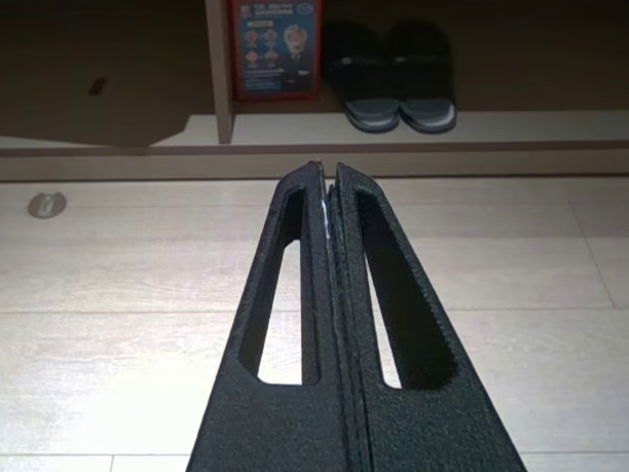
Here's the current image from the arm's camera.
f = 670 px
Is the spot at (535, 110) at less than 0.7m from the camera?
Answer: No.
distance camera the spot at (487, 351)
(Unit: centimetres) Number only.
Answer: 86.6
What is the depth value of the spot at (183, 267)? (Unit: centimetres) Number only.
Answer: 93.3
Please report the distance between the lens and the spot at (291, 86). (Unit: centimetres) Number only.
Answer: 105.2
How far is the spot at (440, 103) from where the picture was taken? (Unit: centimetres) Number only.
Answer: 103.5
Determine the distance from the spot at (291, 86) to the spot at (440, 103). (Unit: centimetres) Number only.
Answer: 23.2
